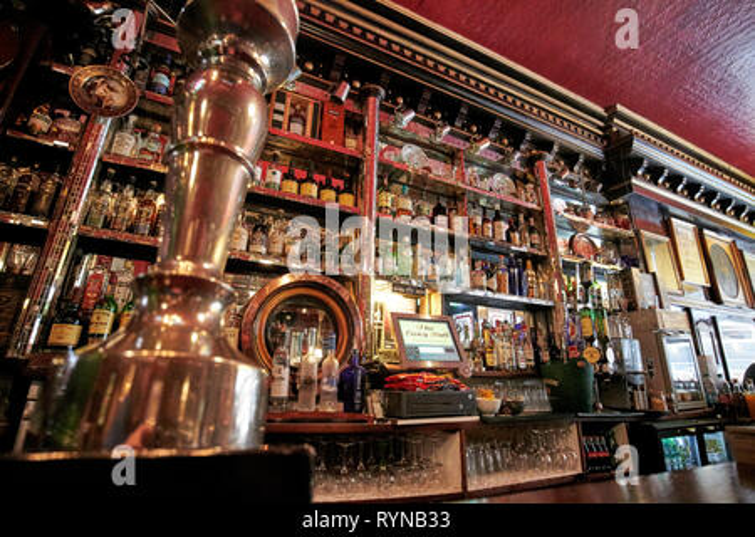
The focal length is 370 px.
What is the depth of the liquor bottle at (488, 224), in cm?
325.2
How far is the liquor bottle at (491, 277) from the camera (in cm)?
318.8
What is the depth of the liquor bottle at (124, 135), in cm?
213.9
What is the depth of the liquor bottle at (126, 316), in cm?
195.7
